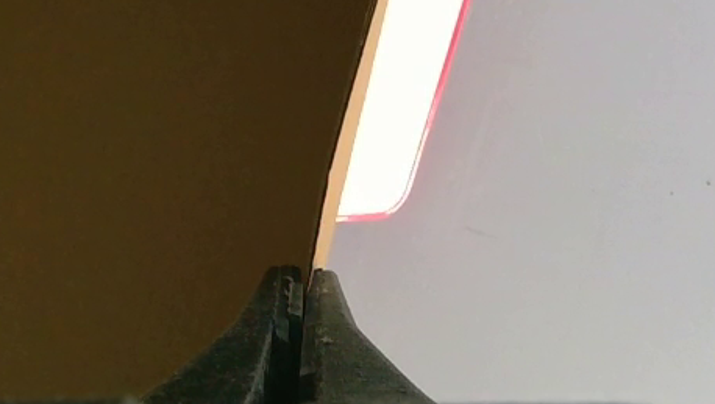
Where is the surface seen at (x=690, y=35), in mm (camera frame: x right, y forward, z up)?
(263, 542, 132)

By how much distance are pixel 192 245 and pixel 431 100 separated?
369 millimetres

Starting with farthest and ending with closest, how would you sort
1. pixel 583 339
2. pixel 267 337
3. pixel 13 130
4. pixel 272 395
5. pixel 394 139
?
1. pixel 583 339
2. pixel 394 139
3. pixel 13 130
4. pixel 267 337
5. pixel 272 395

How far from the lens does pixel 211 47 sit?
0.179 m

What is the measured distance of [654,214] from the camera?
0.562 meters

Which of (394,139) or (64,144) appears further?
(394,139)

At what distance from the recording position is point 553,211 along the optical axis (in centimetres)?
57.0

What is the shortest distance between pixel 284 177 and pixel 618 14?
1.482 feet

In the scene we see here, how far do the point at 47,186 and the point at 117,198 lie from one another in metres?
0.019

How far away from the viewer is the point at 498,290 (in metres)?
0.584

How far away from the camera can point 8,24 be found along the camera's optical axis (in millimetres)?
175

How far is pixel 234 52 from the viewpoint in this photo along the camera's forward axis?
0.179 m

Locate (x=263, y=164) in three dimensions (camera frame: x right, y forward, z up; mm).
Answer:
(-25, 180, 10)

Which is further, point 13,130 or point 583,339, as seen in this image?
point 583,339

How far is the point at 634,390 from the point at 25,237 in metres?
0.538

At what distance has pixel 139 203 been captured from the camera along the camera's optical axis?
6.99 inches

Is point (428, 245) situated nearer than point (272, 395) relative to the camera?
No

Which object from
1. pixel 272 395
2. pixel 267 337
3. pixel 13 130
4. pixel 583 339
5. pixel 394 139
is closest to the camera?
pixel 272 395

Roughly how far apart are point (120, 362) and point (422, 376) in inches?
17.87

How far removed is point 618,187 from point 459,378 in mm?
211

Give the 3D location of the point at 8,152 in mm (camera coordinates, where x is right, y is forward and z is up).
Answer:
(-93, 175, 13)

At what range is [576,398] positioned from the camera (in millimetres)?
585

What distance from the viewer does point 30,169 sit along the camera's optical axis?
0.576 ft
